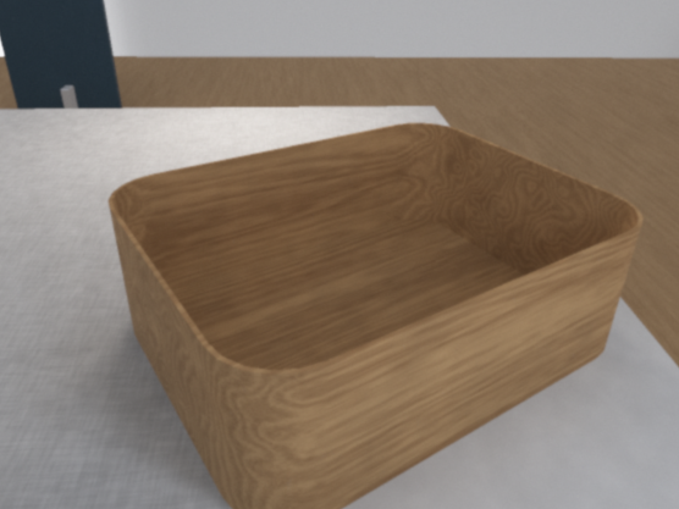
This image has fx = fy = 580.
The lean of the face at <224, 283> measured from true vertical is 90 degrees.
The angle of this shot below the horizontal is 31 degrees.
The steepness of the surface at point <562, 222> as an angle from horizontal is 90 degrees.
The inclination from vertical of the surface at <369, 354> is 1 degree.
